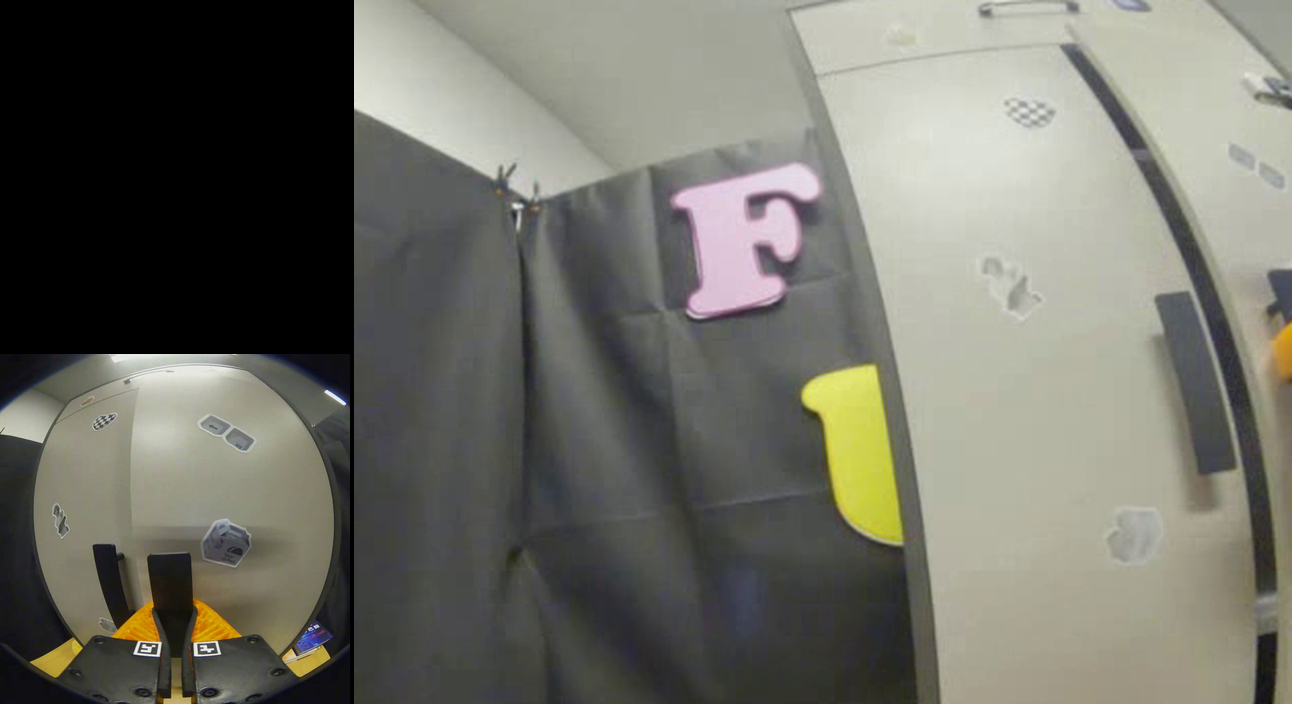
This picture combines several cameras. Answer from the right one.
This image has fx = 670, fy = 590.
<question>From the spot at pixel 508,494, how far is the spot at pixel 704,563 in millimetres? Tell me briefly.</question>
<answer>~363 mm</answer>
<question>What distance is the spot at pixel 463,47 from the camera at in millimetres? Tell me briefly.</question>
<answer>1963 mm, roughly.</answer>
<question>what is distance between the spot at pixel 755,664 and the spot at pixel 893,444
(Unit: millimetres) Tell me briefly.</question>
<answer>It's about 659 mm.</answer>
